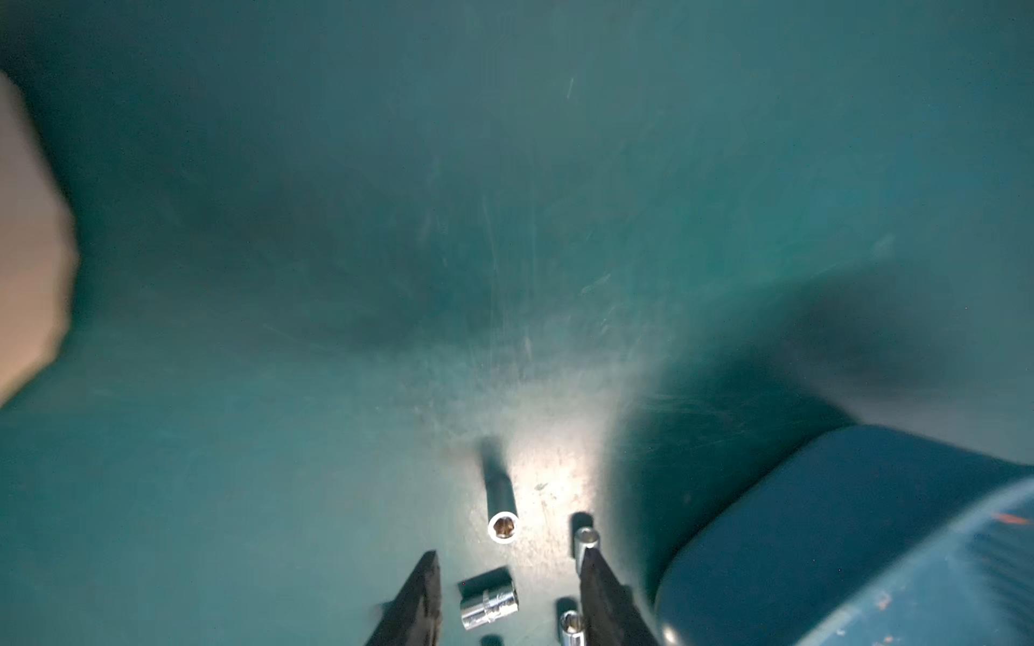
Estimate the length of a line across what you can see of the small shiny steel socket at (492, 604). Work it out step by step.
Physical size ≈ 2.7 cm
Edges: (461, 615), (517, 597)
Size in the image = √((517 − 461)² + (615 − 597)²) = 59 px
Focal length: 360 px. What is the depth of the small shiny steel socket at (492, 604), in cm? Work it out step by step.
Depth = focal length × physical size ÷ size in the image = 360 × 2.7 ÷ 59 = 16.5 cm
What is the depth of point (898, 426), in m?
0.17
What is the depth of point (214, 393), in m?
0.14
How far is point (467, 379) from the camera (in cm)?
14.9
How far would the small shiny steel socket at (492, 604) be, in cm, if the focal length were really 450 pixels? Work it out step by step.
Depth = focal length × physical size ÷ size in the image = 450 × 2.7 ÷ 59 = 20.6 cm
